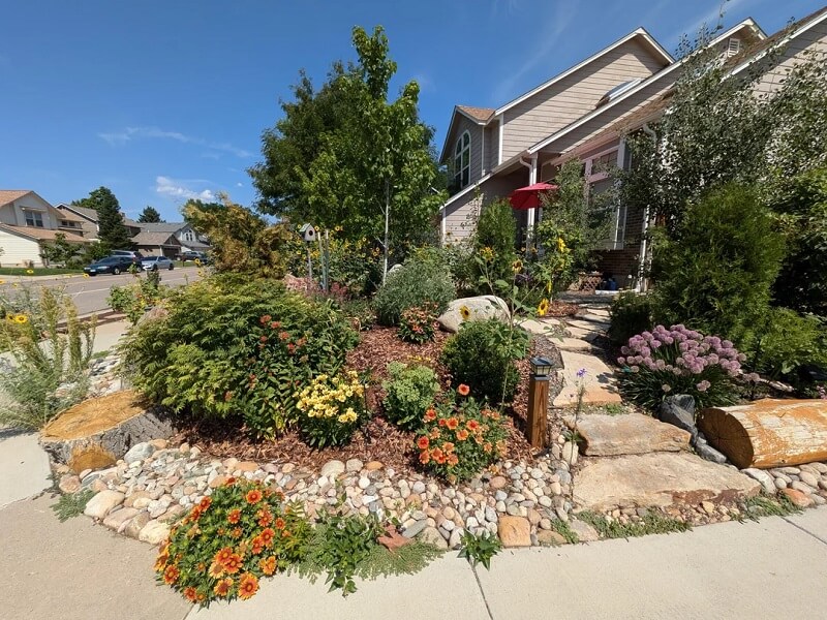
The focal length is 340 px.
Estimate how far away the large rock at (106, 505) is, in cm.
221.1
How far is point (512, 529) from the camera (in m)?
2.029
